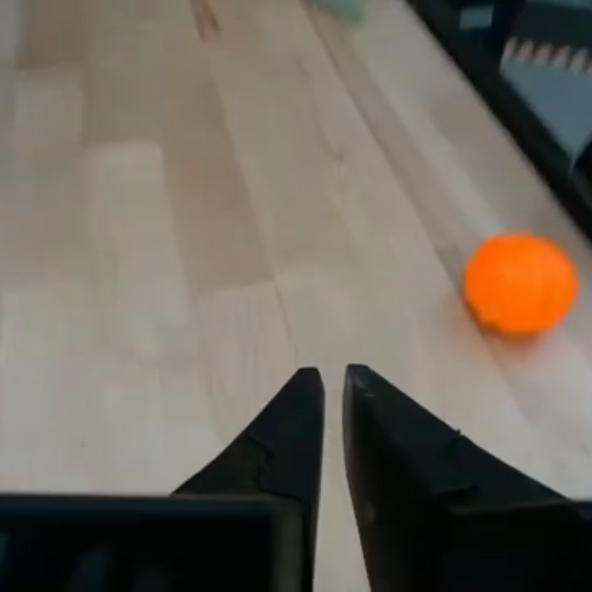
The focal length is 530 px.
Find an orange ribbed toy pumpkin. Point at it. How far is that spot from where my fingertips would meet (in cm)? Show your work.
Where the fingertips would meet: at (322, 394), depth ≈ 11.0 cm
Orange ribbed toy pumpkin: at (522, 280), depth ≈ 24.8 cm
Forward = object depth − fingertip depth = 24.8 − 11.0 = 13.8 cm
Right of the fingertips ≈ 10.7 cm
Down from the fingertips ≈ -2.9 cm
Straight-line distance = √(forward² + right² + down²) = √(13.8² + 10.7² + (-2.9)²) = 17.7 cm
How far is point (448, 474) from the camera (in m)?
0.06
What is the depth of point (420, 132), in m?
0.36
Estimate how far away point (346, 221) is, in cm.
31.2
